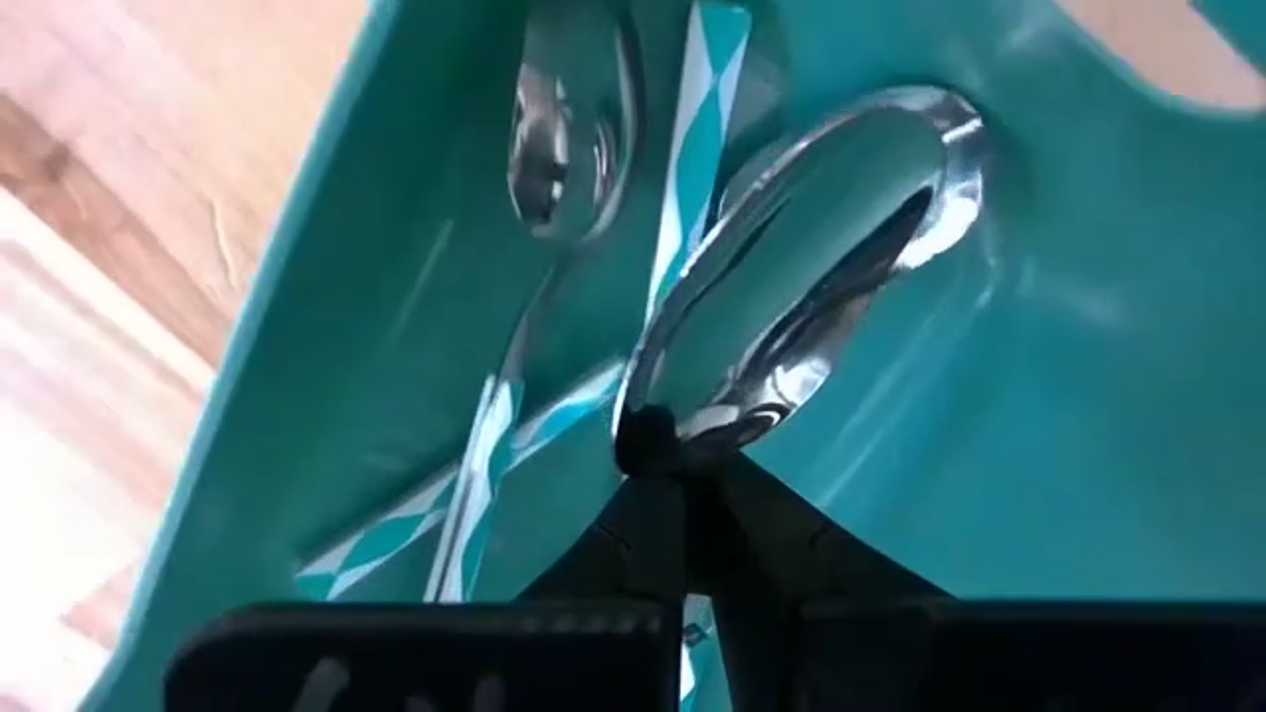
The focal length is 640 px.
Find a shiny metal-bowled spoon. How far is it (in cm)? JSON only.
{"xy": [762, 364], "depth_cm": 10.3}
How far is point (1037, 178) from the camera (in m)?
0.124
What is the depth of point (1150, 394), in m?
0.139
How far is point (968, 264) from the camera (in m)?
0.131
